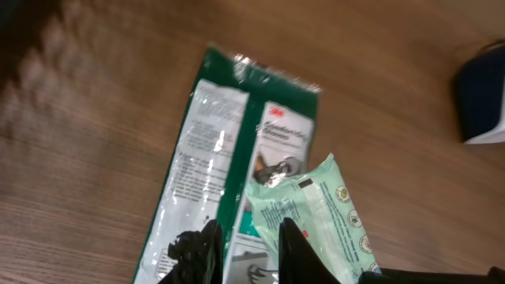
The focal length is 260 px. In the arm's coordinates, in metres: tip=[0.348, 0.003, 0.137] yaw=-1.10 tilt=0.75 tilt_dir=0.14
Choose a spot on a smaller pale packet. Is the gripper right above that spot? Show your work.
Smaller pale packet: at (314, 200)
Going straight down, the gripper lands at: (205, 218)
Error right in the image ≈ 0.068 m
Error up in the image ≈ 0.014 m
Image right, in the arm's axes = (cos(yaw), sin(yaw)) = (cos(-1.10), sin(-1.10)) = (0.454, -0.891)
Image up, in the arm's axes = (-sin(yaw), cos(yaw)) = (0.891, 0.454)
Move = error right × image right + error up × image up = 0.068 × (0.454, -0.891) + 0.014 × (0.891, 0.454) = (0.043, -0.054) m
Target = tip + move = (0.348, 0.003) + (0.043, -0.054) = (0.391, -0.051) m
Distance to move = √(0.043² + (-0.054)²) = 0.069 m
Lined up (within 0.02 m)? 0.069 ≥ 0.02, so no
